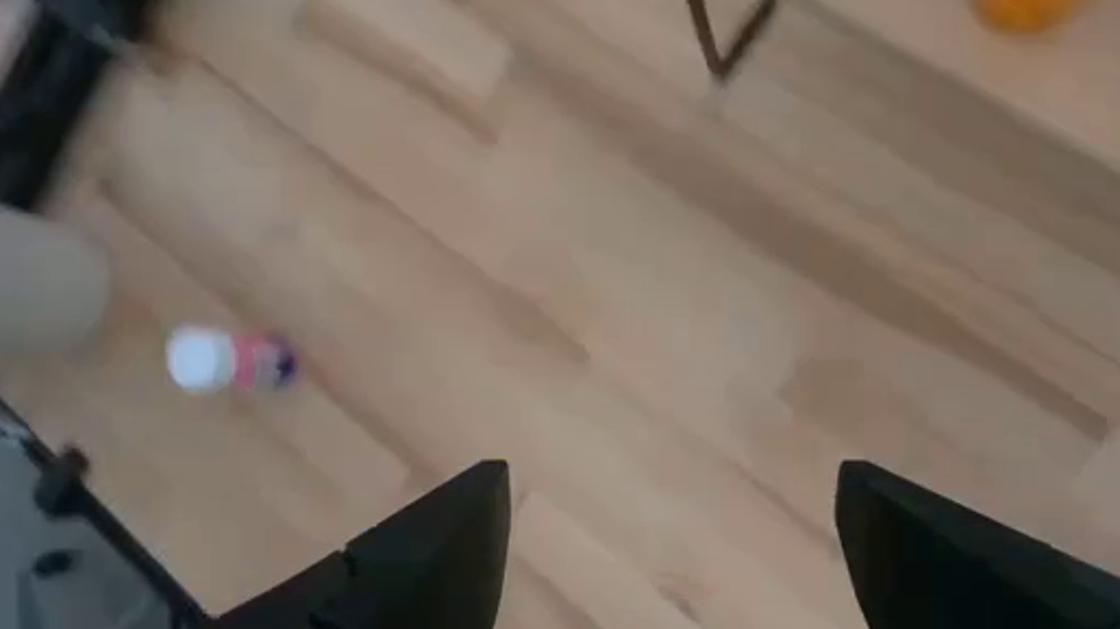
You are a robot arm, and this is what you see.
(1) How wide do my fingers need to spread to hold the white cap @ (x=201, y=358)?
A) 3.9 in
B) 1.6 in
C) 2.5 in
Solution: B) 1.6 in
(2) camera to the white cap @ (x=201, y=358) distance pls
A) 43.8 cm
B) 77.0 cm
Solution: A) 43.8 cm
